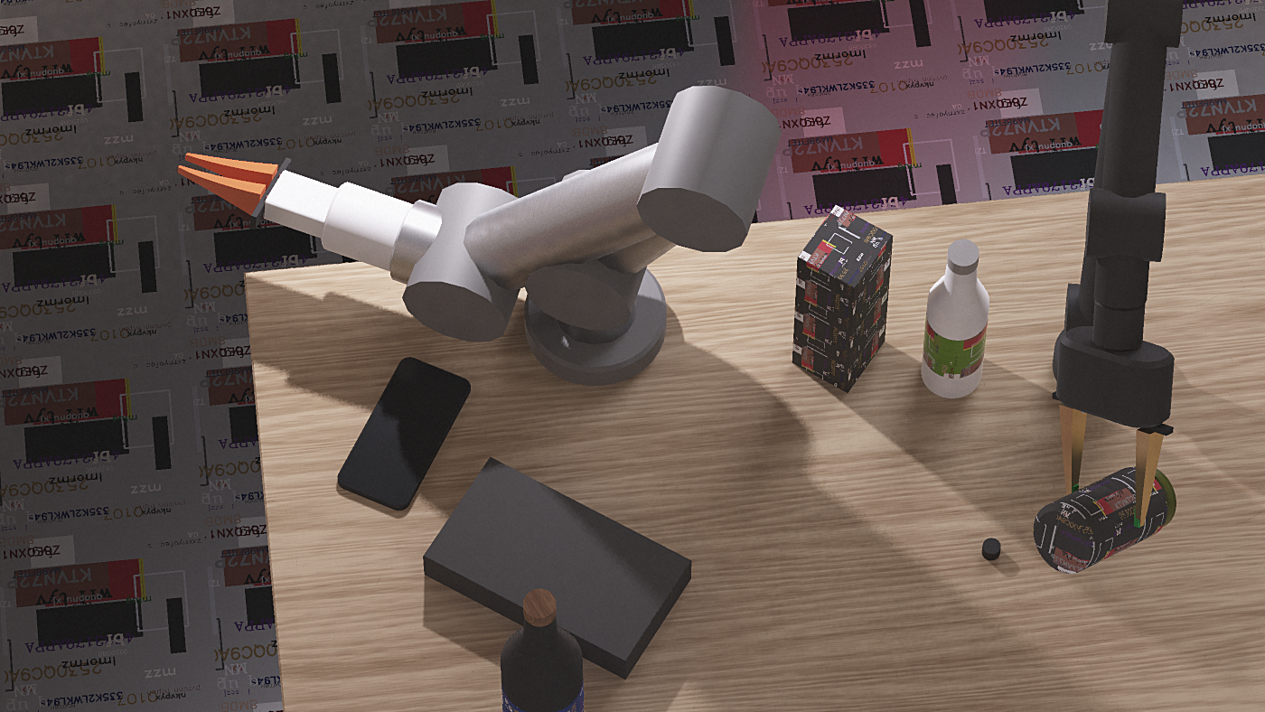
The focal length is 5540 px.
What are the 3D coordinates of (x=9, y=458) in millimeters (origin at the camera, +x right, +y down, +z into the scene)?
(-729, 120, 6484)

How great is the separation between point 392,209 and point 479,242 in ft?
0.35

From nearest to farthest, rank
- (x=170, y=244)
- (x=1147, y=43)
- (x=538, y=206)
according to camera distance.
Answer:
1. (x=1147, y=43)
2. (x=538, y=206)
3. (x=170, y=244)

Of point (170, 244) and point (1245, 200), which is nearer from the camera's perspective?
point (1245, 200)

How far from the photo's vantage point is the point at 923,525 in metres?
5.38

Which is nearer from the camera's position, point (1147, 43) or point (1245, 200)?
point (1147, 43)

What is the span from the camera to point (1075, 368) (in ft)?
16.20

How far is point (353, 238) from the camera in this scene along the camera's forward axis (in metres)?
5.40

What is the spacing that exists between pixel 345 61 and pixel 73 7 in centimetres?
34.5

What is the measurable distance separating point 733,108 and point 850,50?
5.364ft

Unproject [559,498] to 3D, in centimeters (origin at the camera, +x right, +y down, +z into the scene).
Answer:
(-7.0, 13.8, 535.3)

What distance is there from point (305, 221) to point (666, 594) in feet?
1.69

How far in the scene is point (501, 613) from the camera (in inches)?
209.86

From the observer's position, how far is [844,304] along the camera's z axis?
531.5 cm

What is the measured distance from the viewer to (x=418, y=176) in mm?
6675

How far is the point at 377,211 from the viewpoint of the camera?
539.5cm

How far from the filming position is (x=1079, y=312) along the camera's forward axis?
535.2 centimetres
